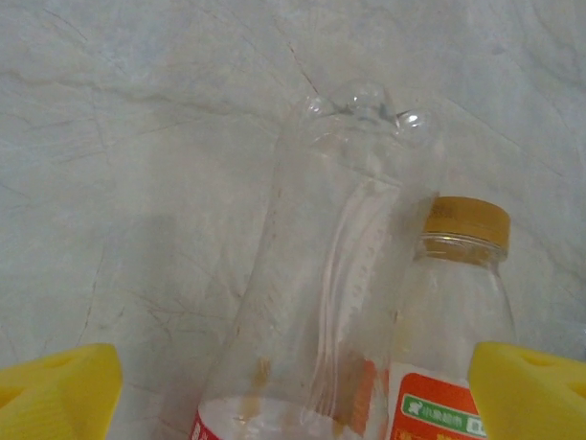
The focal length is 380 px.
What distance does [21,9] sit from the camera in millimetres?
131

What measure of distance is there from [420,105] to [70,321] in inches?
7.32

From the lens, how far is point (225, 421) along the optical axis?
0.108m

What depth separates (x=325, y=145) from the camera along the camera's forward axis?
0.173 meters

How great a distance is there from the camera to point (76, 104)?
0.136 meters

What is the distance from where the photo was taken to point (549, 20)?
240 millimetres

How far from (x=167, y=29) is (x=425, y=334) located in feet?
0.519

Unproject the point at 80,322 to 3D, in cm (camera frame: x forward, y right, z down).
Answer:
(13.2, -7.5, 3.6)

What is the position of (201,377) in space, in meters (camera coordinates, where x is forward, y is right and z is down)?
(0.147, -0.036, 0.062)

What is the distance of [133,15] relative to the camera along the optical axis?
14.5 centimetres

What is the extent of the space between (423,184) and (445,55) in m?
0.075

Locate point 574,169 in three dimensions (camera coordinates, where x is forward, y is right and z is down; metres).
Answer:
(0.243, 0.183, -0.033)

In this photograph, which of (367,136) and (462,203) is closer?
(462,203)

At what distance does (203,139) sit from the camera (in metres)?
0.152

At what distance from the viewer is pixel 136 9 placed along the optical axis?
14.5cm

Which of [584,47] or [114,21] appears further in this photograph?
[584,47]

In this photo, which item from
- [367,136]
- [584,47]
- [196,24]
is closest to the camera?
[196,24]

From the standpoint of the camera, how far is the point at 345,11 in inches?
7.16

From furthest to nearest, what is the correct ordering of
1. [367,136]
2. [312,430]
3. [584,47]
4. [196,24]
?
[584,47]
[367,136]
[196,24]
[312,430]

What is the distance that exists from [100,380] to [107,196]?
75 millimetres

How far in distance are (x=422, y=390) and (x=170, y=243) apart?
106 mm

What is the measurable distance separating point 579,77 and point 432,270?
0.198 meters

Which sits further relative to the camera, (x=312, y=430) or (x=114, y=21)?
(x=114, y=21)
